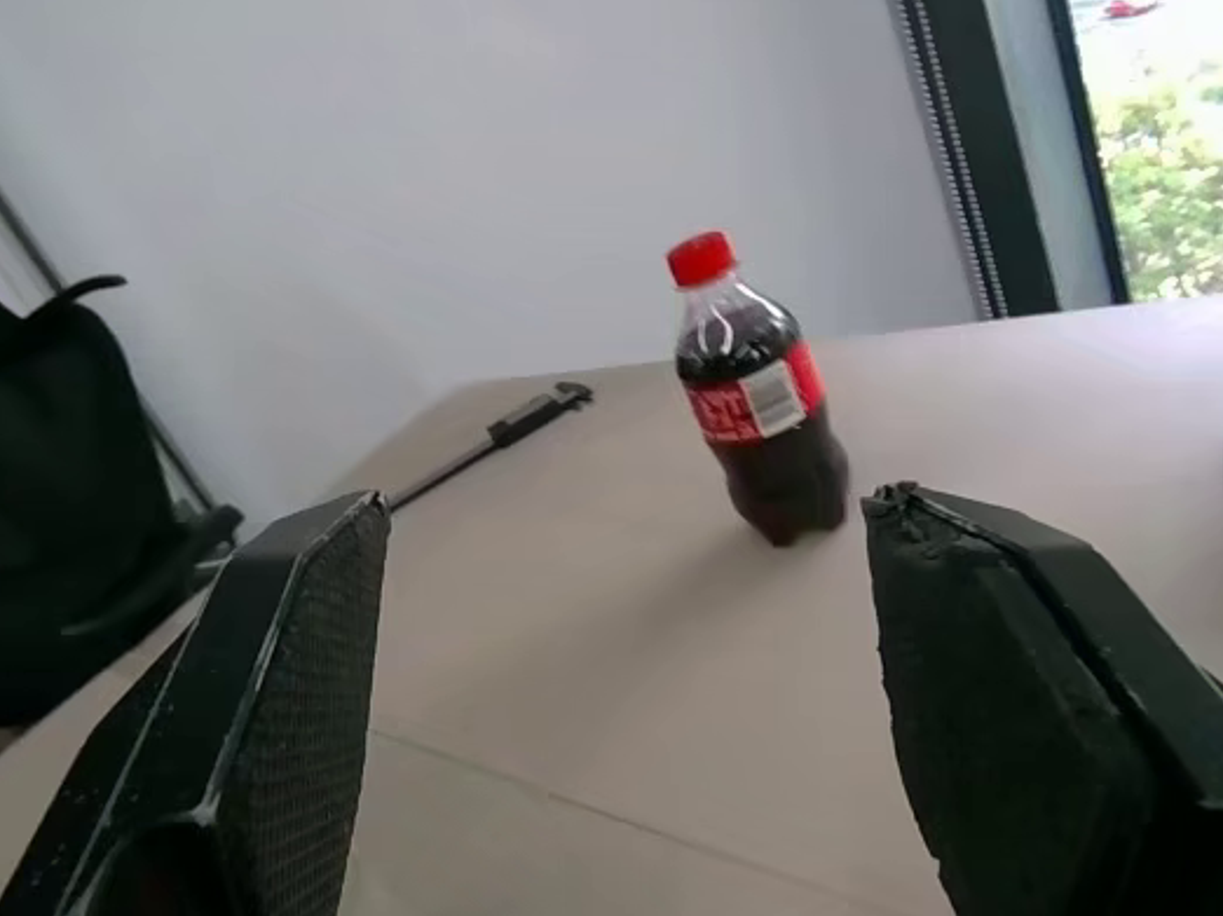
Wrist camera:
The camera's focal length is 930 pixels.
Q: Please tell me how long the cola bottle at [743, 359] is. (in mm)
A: 149 mm
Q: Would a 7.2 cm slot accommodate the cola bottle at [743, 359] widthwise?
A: Yes
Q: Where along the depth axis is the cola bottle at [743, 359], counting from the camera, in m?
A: 0.414 m
